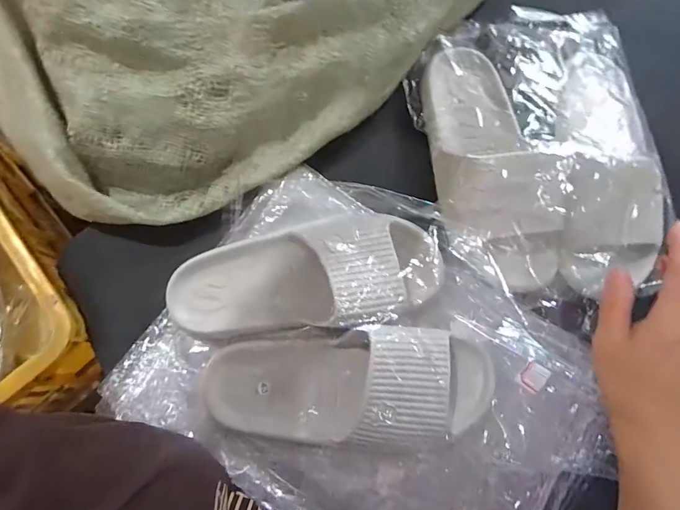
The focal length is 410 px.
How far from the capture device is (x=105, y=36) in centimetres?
38.9

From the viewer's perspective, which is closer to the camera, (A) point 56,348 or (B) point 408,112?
(A) point 56,348

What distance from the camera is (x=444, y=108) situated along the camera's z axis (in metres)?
0.46

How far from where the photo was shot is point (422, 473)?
38.6cm

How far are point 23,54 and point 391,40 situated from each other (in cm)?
37.0

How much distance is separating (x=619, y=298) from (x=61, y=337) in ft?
1.60

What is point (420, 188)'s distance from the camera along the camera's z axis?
0.44 meters

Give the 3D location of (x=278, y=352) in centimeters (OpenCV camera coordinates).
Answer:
(-5.9, 9.4, 39.6)

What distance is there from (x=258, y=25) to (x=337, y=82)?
0.306 feet

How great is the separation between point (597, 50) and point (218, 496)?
23.76 inches

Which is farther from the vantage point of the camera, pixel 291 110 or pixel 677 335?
pixel 291 110

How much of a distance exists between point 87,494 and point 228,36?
39.7 centimetres

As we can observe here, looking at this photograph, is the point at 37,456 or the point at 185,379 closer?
the point at 37,456

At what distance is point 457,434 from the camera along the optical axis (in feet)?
1.28

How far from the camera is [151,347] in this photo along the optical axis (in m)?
0.41

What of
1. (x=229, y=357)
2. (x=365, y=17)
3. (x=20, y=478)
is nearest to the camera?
(x=20, y=478)

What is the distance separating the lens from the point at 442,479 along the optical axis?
38.5 centimetres

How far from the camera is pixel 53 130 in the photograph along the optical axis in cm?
40.0

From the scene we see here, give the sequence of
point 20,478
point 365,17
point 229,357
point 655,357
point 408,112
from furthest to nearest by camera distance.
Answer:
1. point 408,112
2. point 365,17
3. point 229,357
4. point 655,357
5. point 20,478

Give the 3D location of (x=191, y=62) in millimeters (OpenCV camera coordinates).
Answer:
(-153, -198, 422)

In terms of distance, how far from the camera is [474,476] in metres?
0.39

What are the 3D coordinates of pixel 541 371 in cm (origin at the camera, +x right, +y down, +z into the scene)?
(19.9, 11.5, 40.6)

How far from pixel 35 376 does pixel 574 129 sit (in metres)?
0.58
